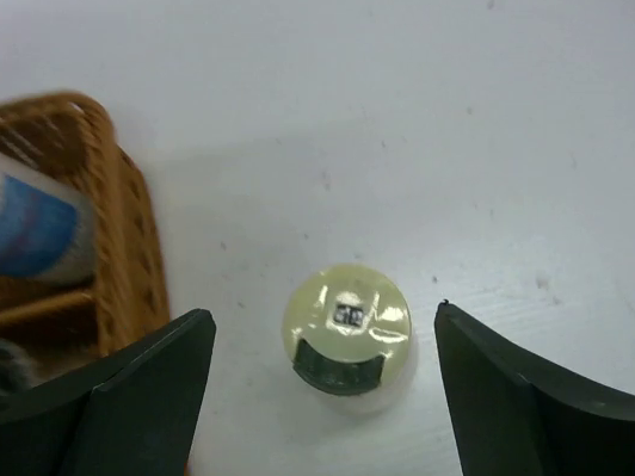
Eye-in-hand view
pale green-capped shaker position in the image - (347, 331)
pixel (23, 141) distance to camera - 11.5 in
